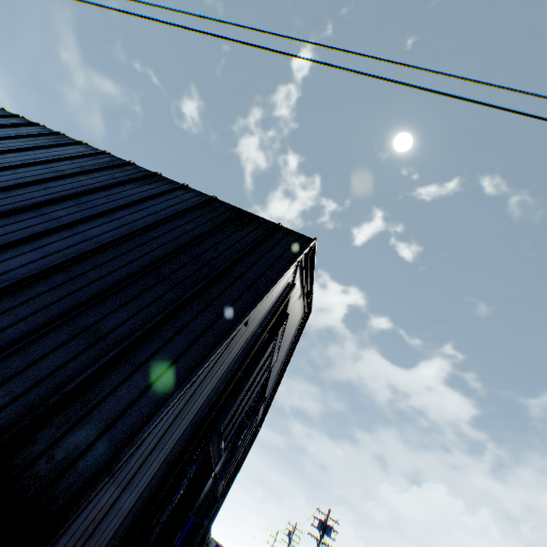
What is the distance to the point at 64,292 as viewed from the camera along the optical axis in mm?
6343

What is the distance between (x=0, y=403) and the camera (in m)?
4.38

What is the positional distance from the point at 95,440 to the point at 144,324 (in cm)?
231

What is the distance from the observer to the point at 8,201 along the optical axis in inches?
339

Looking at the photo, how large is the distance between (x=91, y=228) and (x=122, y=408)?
575 centimetres

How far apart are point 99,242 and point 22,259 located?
1.70m

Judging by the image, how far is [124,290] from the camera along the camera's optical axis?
678 cm

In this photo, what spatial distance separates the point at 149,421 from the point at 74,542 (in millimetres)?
2269

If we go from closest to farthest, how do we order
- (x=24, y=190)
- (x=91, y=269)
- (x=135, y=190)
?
(x=91, y=269) → (x=24, y=190) → (x=135, y=190)

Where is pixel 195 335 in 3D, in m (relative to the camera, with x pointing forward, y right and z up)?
(6.23, -1.64, -1.29)

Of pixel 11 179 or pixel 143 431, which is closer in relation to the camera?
pixel 143 431

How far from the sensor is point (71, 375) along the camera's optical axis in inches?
195

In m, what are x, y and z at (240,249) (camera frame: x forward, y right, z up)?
(9.29, -1.06, 0.74)

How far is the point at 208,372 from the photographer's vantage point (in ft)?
23.9

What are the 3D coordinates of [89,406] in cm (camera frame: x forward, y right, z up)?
(463, -290, -207)

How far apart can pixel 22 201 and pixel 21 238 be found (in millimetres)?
2324

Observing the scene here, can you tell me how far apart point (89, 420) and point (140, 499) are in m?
3.52

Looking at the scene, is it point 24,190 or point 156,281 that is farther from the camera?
point 24,190

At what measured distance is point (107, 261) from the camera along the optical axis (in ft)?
24.5

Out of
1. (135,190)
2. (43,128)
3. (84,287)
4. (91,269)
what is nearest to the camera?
(84,287)

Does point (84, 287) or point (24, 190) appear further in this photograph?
point (24, 190)

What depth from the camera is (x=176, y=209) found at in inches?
412

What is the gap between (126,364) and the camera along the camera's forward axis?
535cm
